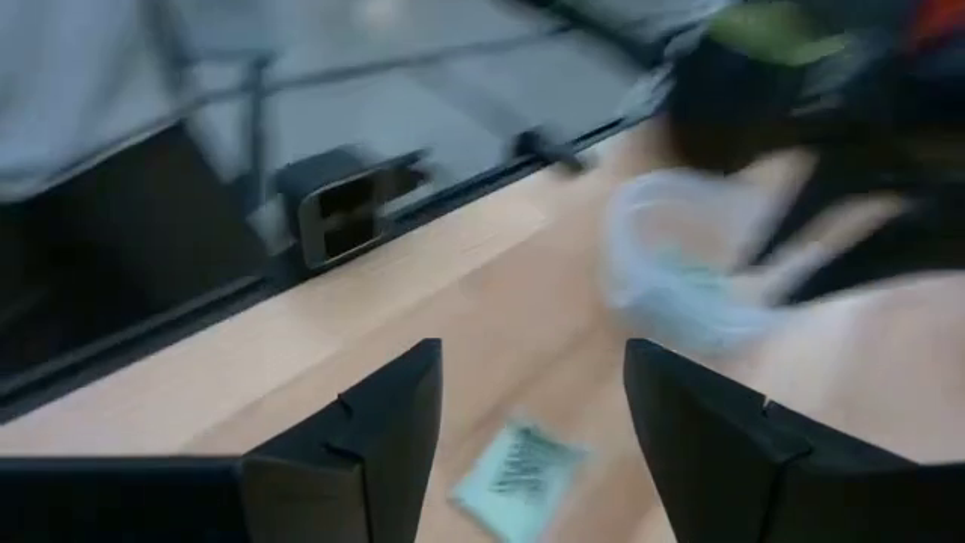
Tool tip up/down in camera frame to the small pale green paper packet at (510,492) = Down
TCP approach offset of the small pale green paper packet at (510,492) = 2.0 inches
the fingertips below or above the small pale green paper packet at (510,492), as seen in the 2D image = Above
